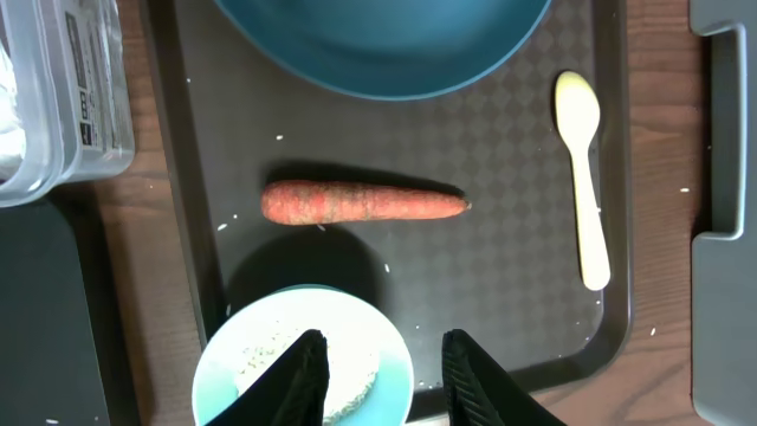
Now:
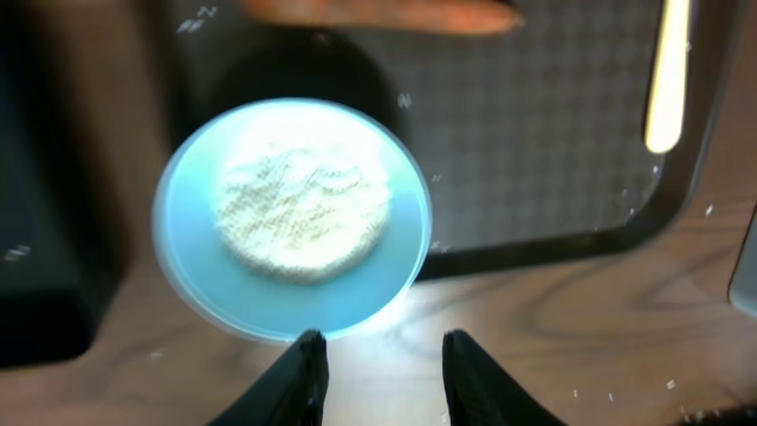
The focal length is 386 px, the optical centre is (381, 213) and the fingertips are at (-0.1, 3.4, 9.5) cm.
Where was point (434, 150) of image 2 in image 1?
[414, 305]
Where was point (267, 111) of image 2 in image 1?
[282, 299]
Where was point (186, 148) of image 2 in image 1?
[217, 336]
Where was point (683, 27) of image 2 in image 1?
[592, 197]
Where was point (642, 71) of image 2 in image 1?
[570, 230]
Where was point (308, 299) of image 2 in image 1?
out of view
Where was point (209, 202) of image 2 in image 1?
[231, 375]
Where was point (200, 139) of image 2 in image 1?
[231, 328]
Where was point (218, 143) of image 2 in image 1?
[242, 328]
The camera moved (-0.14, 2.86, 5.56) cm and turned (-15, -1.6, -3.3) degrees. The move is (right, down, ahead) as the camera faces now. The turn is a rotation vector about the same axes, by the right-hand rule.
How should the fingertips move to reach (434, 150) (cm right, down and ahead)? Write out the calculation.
In image 1: (414, 305)
Lens distortion: small
Corrected for the turn = (414, 305) rotated by (15, 1.6, 3.3) degrees = (422, 204)
Shift in y = 204 - 150 = 54 px
Pixels from centre = 204 - 213 = -9 px
Depth = (focal length * move down - pixels from centre * move ahead) / shift = (386 * 2.86 - (-9) * 5.56) / 54 = (1103.96 - (-50.04)) / 54 = 1154 / 54 = 21.4 cm
Right of the camera = (x - centre x) * depth / focal length = (434 - 381) * 21.4 / 386 = 2.9 cm
Down from the camera = (y - centre y) * depth / focal length = (150 - 213) * 21.4 / 386 = -3.5 cm
Offset = (right, down, depth) - fingertips = (2.9, -3.5, 21.4) - (-0.1, 3.4, 9.5) = (3.0, -6.9, 11.9) cm
Between the fingers? no
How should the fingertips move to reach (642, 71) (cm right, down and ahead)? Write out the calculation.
In image 1: (570, 230)
Lens distortion: small
Corrected for the turn = (570, 230) rotated by (15, 1.6, 3.3) degrees = (589, 139)
Shift in y = 139 - 71 = 68 px
Pixels from centre = 139 - 213 = -74 px
Depth = (focal length * move down - pixels from centre * move ahead) / shift = (386 * 2.86 - (-74) * 5.56) / 68 = (1103.96 - (-411.44)) / 68 = 1515.4 / 68 = 22.3 cm
Right of the camera ~ 15.4 cm
Down from the camera ~ -8.3 cm
Offset = (right, down, depth) - fingertips = (15.4, -8.3, 22.3) - (-0.1, 3.4, 9.5) = (15.5, -11.7, 12.8) cm
Between the fingers? no
